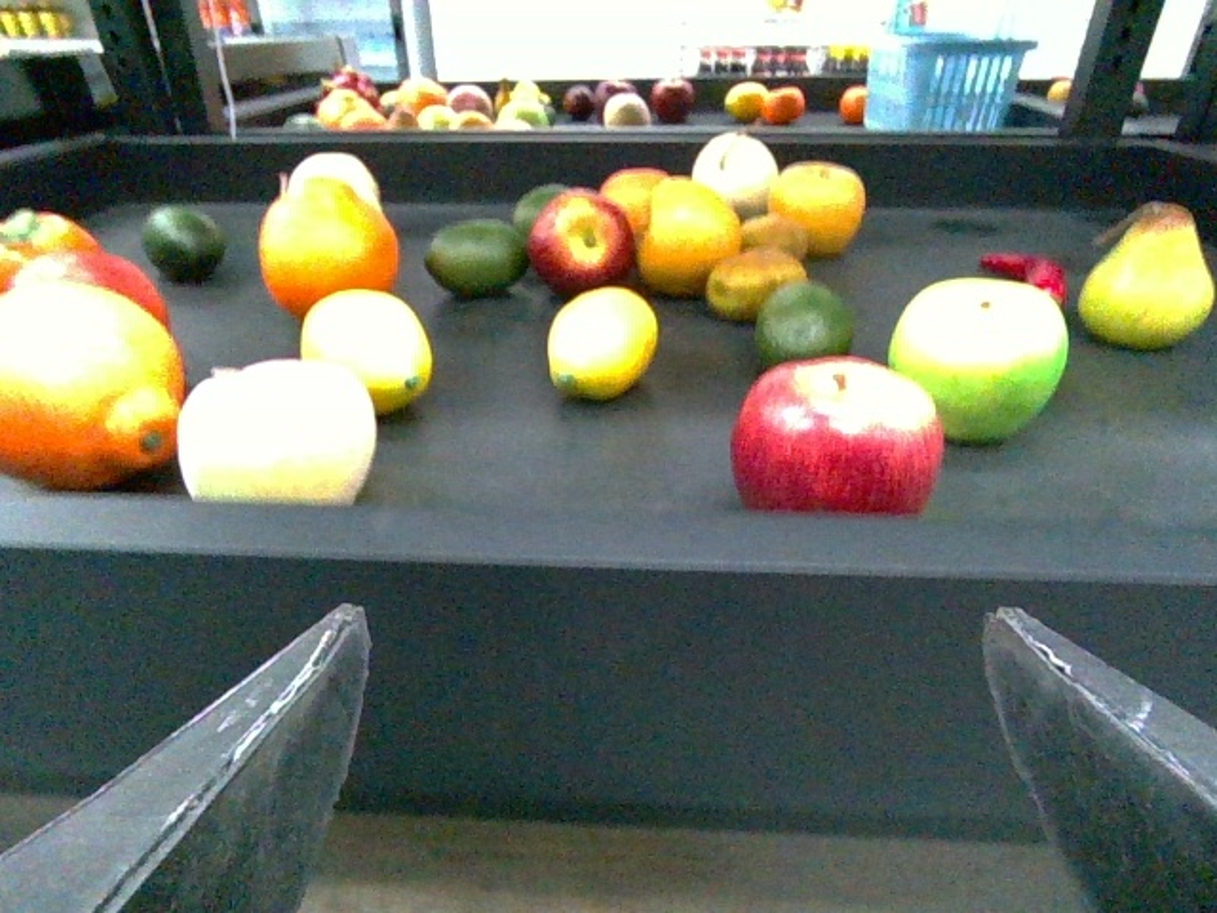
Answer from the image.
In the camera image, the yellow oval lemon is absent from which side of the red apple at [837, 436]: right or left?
right
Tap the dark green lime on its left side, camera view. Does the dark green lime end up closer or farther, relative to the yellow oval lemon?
farther
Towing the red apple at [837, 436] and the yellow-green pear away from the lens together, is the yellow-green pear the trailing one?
no
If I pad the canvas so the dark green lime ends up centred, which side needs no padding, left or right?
left
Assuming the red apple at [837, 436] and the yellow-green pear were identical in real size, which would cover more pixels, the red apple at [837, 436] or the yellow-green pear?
the red apple
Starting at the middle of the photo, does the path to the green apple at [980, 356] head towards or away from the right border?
towards
